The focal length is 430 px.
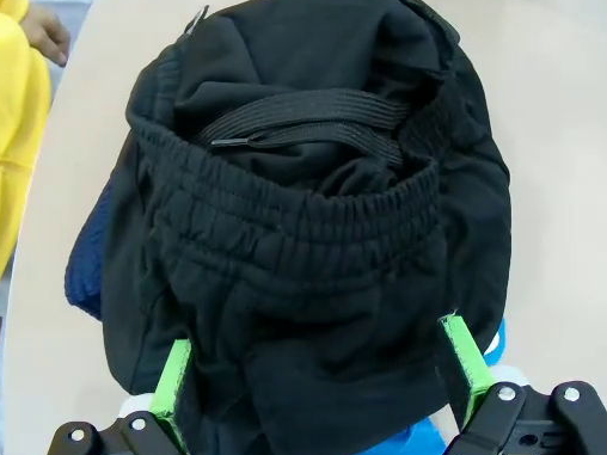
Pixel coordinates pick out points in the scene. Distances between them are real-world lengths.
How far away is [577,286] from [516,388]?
0.314m

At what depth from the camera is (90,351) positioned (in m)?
0.314

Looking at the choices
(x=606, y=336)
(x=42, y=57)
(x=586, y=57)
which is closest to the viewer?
(x=606, y=336)

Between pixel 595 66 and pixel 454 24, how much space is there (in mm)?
168

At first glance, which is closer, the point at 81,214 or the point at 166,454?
the point at 166,454

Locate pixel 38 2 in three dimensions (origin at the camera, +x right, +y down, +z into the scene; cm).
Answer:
(-100.2, -81.4, 123.8)

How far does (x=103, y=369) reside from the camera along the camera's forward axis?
313 mm

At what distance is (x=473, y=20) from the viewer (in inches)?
13.88

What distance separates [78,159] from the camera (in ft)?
1.072

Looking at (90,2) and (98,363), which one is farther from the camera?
(90,2)

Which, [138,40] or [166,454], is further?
[138,40]

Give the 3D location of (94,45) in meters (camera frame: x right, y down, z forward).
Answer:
(-0.191, -0.161, 0.336)

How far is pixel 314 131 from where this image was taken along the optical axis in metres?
0.136

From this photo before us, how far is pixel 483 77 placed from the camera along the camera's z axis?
1.141 feet

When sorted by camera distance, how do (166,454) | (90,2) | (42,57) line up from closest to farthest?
1. (166,454)
2. (42,57)
3. (90,2)

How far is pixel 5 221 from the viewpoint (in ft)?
1.337

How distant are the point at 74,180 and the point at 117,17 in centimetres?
15.5

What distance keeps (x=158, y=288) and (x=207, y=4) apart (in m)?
0.299

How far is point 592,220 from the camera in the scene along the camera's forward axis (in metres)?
0.342

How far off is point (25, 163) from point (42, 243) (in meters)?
0.161

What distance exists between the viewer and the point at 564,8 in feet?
1.183

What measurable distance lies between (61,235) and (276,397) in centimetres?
26.9

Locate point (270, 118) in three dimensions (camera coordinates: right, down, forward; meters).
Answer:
(-0.011, -0.035, 0.137)
